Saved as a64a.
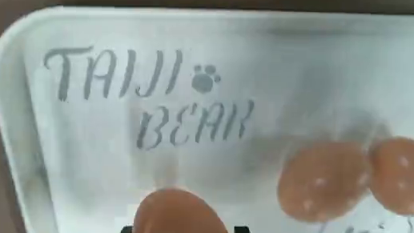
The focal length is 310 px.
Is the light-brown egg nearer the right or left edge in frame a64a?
Right
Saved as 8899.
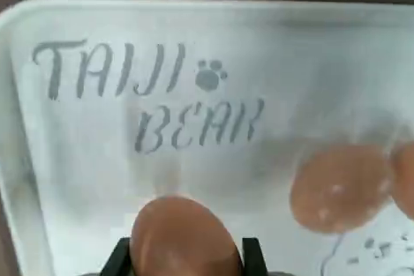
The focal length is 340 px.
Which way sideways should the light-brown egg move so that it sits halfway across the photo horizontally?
Left
